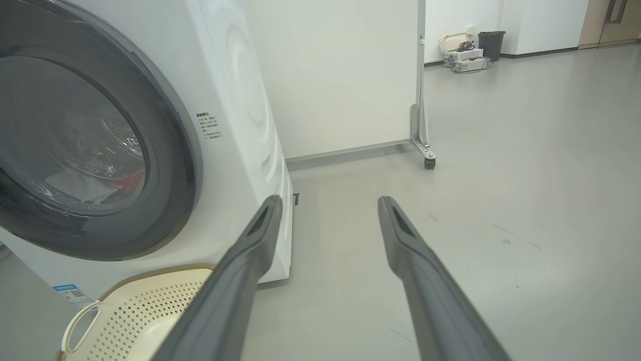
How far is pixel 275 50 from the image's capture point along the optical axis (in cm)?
86.2

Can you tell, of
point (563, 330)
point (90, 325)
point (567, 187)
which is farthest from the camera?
point (567, 187)

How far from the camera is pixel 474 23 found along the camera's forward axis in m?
2.537

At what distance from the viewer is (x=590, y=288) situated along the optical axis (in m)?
0.448

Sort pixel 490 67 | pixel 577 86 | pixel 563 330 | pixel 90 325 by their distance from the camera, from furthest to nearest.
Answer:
pixel 490 67 > pixel 577 86 > pixel 90 325 > pixel 563 330

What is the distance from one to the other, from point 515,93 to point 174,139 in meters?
1.959

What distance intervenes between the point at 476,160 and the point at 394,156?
0.311m

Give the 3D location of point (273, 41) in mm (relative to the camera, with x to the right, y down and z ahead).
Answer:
(-167, -556, 847)

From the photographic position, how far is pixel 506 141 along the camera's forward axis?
39.72 inches

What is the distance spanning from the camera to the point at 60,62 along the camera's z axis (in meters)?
0.325

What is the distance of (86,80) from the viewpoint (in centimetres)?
33.8

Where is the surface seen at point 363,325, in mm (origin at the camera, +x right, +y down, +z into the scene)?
(86, 250, 492)

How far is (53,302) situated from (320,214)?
34.61 inches

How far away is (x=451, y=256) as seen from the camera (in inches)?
22.94

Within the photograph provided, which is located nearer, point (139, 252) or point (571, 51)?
point (139, 252)

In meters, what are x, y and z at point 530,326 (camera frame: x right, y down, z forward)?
(0.372, 0.222, 0.420)

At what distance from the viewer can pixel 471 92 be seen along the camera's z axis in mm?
1674

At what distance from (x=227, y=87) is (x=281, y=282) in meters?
0.458

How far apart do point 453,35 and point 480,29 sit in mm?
336

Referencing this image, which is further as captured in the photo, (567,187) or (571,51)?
(571,51)

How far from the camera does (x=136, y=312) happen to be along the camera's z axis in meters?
0.559

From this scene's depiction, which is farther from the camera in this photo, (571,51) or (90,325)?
(571,51)

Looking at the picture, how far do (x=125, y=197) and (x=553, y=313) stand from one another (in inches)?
32.93
